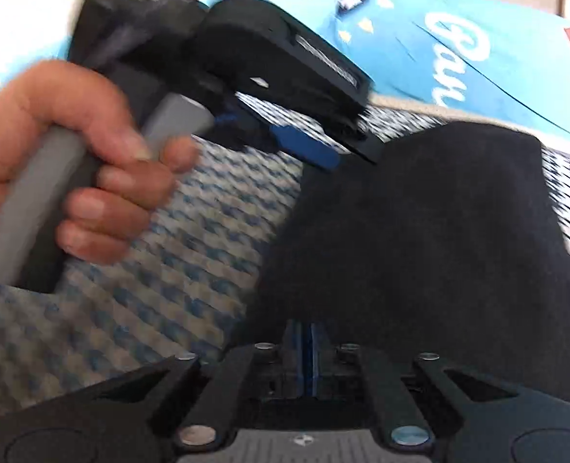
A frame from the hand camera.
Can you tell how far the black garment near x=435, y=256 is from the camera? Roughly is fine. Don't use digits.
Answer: nineteen centimetres
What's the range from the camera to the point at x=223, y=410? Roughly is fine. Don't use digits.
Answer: six centimetres
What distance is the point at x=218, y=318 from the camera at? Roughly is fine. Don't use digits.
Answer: twenty centimetres
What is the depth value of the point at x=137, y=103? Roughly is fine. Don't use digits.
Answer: fourteen centimetres
